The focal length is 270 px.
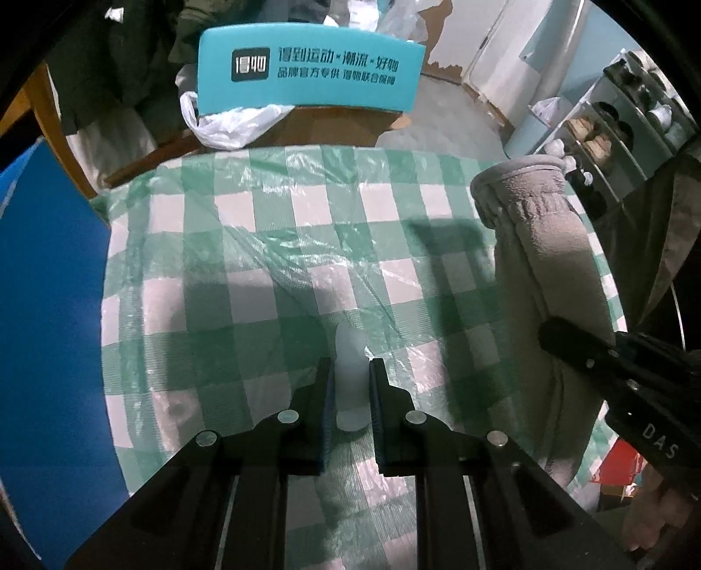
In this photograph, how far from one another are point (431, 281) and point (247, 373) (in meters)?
0.152

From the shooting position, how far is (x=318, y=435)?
0.238 feet

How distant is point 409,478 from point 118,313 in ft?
0.747

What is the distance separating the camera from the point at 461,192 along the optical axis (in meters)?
0.240

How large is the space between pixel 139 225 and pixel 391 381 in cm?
21.4

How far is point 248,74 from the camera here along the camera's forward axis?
24.9 centimetres

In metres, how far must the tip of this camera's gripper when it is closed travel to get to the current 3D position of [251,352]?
0.063

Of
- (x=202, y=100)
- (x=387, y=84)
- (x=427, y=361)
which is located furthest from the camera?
(x=387, y=84)

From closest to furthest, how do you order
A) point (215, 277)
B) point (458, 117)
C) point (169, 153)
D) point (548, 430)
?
1. point (548, 430)
2. point (215, 277)
3. point (169, 153)
4. point (458, 117)

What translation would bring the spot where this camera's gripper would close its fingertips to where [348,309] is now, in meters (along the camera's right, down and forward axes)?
(0.000, -0.025, 0.053)

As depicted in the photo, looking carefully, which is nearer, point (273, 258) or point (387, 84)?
point (273, 258)

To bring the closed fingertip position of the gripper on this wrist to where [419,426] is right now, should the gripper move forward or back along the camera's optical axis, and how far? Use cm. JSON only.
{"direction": "back", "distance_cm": 5.7}

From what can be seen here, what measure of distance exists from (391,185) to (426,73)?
5.271ft

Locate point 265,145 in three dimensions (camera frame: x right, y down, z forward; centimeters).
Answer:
(-13.8, -24.8, 38.0)

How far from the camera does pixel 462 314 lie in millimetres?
209

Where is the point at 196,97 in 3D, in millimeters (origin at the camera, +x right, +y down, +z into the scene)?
(-213, -277, 254)

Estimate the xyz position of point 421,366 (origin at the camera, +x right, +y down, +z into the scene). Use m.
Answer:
(0.052, 0.051, 0.185)

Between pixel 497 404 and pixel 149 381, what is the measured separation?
0.255 metres

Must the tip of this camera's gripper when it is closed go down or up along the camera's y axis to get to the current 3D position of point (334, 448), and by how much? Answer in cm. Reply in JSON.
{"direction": "down", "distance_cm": 6.0}

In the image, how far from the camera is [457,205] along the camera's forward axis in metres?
0.237

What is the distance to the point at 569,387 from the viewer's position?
0.327 ft

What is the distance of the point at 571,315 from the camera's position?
0.102 m

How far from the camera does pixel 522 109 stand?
0.985 meters

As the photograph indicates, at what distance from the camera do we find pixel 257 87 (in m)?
0.269

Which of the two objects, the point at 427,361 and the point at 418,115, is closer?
the point at 427,361

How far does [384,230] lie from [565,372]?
165 mm
